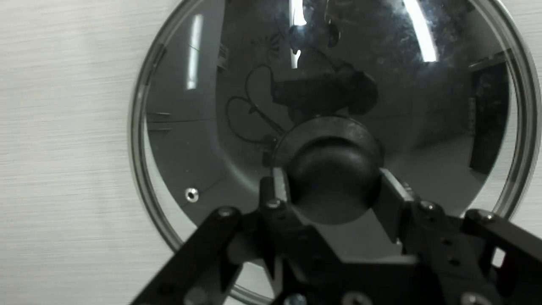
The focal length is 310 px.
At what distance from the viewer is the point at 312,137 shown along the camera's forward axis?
15.8 centimetres

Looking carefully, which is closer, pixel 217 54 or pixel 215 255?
pixel 215 255

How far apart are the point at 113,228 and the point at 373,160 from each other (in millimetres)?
355

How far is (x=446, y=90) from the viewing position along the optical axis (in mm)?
188

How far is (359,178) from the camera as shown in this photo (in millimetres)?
150

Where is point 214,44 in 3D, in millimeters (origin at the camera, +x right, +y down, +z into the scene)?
(-36, -67, 191)

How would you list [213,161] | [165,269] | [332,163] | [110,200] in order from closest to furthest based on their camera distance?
1. [165,269]
2. [332,163]
3. [213,161]
4. [110,200]

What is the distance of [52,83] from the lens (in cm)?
33.9

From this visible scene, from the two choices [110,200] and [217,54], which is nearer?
[217,54]

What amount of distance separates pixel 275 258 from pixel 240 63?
0.126 meters

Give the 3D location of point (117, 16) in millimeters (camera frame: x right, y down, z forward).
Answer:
(-155, -137, 311)

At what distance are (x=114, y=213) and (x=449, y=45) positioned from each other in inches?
15.09

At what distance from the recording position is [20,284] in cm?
43.3

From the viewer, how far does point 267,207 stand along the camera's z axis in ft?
0.405

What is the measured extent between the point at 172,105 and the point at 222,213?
0.114m

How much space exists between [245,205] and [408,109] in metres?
0.124

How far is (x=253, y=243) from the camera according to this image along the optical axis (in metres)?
0.115

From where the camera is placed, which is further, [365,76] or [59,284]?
[59,284]

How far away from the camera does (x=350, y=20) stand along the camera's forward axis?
0.181 meters

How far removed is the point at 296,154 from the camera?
15.5 cm

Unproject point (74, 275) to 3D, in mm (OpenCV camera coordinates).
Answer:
(-267, 165, 419)

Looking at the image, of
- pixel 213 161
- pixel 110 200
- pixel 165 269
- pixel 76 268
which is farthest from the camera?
pixel 76 268

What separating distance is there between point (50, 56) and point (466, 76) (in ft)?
1.260
